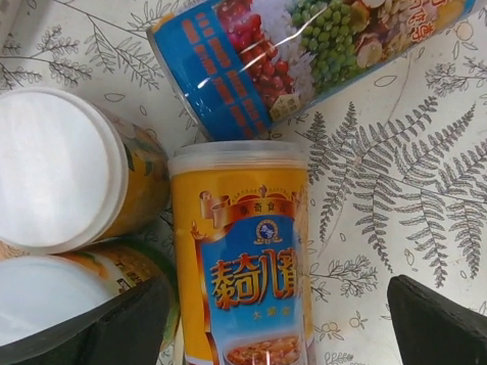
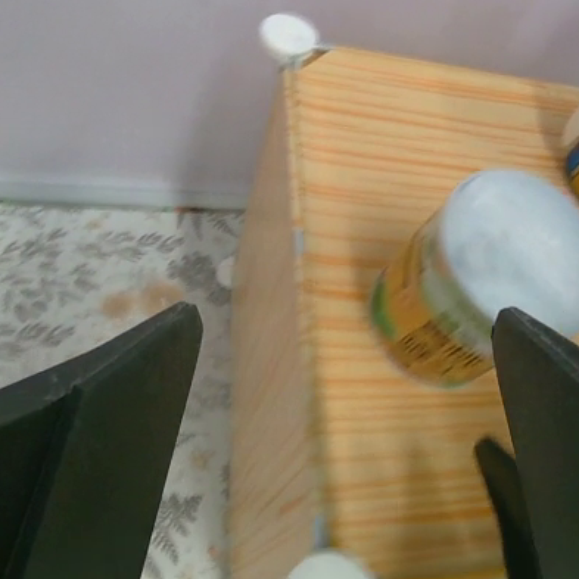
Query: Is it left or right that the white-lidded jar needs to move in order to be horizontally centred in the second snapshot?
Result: Left.
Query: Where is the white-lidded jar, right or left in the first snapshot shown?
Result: Left.
